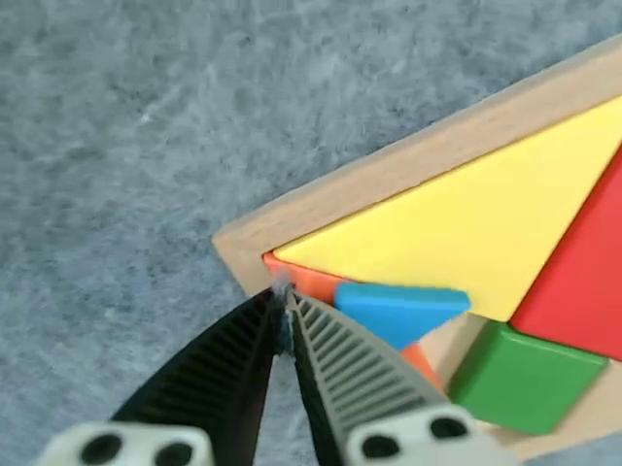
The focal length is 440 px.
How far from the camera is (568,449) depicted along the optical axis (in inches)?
6.47

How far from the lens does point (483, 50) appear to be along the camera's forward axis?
4.06 inches

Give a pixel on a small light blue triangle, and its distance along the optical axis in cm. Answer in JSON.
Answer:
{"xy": [398, 309], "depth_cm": 11.6}

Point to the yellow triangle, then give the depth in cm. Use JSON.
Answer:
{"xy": [457, 228], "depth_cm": 11.3}

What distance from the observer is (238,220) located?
120 mm

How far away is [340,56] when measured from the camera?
104 millimetres

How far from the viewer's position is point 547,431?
144mm

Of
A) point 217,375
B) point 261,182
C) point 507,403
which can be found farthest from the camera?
point 507,403

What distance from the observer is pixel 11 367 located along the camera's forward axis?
0.482ft

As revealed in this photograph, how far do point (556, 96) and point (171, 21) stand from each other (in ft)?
0.292

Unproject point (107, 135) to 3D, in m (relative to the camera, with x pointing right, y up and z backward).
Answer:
(-0.052, 0.025, -0.112)

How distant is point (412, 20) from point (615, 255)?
3.20 inches

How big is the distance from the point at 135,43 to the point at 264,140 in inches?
1.45

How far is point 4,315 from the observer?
137 mm

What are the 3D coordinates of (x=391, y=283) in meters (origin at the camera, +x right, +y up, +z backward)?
(0.022, -0.014, -0.121)

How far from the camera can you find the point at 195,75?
106mm

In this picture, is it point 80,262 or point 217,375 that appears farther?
point 80,262

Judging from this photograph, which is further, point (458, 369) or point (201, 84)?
point (458, 369)

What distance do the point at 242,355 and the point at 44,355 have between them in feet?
0.280
